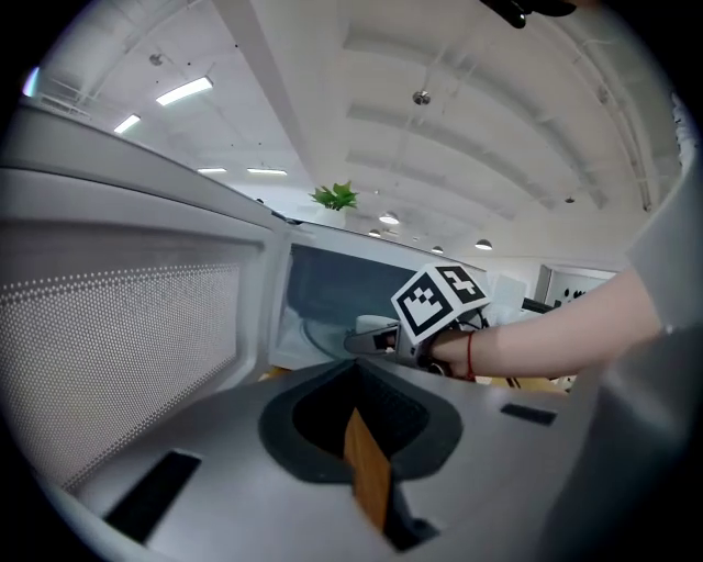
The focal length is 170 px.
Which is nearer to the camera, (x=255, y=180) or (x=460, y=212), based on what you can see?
(x=255, y=180)

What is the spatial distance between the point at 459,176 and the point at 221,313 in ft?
14.611

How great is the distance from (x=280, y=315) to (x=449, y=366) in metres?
0.255

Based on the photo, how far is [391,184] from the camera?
12.522 ft

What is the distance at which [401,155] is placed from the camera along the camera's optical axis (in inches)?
112.15

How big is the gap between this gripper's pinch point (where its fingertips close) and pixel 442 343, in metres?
0.136

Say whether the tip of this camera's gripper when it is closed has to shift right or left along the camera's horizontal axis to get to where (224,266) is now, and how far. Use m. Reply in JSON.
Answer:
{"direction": "left", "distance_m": 0.127}

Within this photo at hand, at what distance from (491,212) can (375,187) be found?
337.7 centimetres

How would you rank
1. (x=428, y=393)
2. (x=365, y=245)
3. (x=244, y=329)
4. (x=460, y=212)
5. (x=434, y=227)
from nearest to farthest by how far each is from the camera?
(x=428, y=393) → (x=244, y=329) → (x=365, y=245) → (x=460, y=212) → (x=434, y=227)

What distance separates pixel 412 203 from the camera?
436.0cm

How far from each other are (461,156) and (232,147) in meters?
4.594

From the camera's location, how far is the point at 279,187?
3.774 meters

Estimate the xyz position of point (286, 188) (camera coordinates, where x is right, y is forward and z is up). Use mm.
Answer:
(-1772, 3845, 2472)

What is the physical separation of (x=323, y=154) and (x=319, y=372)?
2667mm

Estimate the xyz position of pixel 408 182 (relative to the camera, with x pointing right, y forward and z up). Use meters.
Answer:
(1.340, 3.603, 2.440)

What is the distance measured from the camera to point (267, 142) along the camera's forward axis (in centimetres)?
233.4

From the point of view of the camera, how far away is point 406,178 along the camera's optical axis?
3474 millimetres

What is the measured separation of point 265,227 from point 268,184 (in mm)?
4800

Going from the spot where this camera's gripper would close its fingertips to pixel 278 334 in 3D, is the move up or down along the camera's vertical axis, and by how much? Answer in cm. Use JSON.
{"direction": "down", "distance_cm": 3.1}

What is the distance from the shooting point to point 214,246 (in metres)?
0.112

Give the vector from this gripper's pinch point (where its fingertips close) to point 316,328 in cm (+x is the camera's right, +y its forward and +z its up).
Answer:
(-8.7, 23.4, -4.8)

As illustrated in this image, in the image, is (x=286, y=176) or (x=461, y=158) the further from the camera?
(x=286, y=176)

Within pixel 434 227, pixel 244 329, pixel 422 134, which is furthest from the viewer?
pixel 434 227

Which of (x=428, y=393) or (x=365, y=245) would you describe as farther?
(x=365, y=245)

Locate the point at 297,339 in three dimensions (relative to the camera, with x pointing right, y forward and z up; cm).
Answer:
(-10.5, 29.0, -10.8)

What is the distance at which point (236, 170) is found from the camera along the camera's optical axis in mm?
3090

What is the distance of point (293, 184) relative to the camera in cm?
368.9
